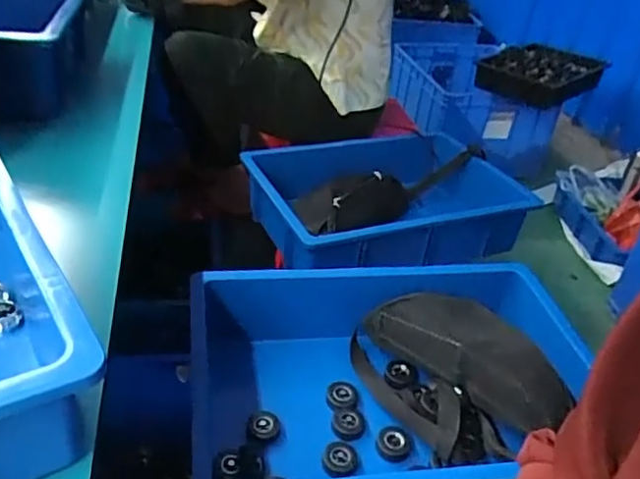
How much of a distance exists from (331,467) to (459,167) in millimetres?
681

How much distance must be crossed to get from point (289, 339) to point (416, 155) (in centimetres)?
54.8

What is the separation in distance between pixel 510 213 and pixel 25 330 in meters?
0.79

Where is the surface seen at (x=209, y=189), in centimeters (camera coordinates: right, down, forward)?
(-24.7, -11.1, 132.2)

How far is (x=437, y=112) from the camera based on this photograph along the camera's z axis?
2131 mm

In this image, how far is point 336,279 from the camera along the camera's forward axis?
2.443 feet

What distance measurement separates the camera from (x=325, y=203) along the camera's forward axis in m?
1.13

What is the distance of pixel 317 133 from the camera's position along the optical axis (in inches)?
52.26

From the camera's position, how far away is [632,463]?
0.954 feet

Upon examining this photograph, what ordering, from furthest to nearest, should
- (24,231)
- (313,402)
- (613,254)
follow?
(613,254) → (313,402) → (24,231)

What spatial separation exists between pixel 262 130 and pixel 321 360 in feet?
2.00

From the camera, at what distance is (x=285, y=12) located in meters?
1.09

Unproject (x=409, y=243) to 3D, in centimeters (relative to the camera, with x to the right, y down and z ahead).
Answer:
(13.5, 0.7, 91.3)

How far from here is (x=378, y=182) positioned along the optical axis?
110.3cm

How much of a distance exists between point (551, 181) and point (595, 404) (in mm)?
2121

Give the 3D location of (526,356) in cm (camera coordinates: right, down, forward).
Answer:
(22.8, 13.0, 67.4)

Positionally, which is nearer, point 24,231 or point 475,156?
point 24,231

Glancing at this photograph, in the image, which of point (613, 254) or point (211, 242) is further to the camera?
point (613, 254)

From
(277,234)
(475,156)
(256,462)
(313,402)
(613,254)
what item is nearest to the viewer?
(256,462)

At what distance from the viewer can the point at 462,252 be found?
1.03 m

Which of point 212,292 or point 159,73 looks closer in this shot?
point 212,292

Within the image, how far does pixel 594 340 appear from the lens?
161.6 cm

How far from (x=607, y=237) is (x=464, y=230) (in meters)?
1.04
